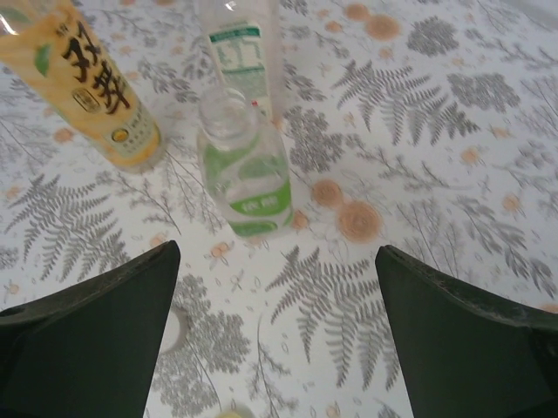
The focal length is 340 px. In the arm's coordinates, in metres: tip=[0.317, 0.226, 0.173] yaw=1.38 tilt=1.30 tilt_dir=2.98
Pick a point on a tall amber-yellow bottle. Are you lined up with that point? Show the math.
Tall amber-yellow bottle: pixel (49, 45)
Spot straight below the gripper: (294, 307)
Gap right in the image: about -0.148 m
Gap up in the image: about 0.139 m
Image right, in the arm's axes = (cos(yaw), sin(yaw)) = (cos(1.38), sin(1.38)) = (0.190, 0.982)
Image up, in the arm's axes = (-sin(yaw), cos(yaw)) = (-0.982, 0.190)
Move = gap right * image right + gap up * image up = -0.148 * (0.190, 0.982) + 0.139 * (-0.982, 0.190) = (-0.165, -0.119) m
New position = tip + move = (0.317, 0.226) + (-0.165, -0.119) = (0.152, 0.107) m
Distance to move = sqrt((-0.165)^2 + (-0.119)^2) = 0.203 m
Lined up (within 0.02 m)? 0.203 >= 0.02, so no
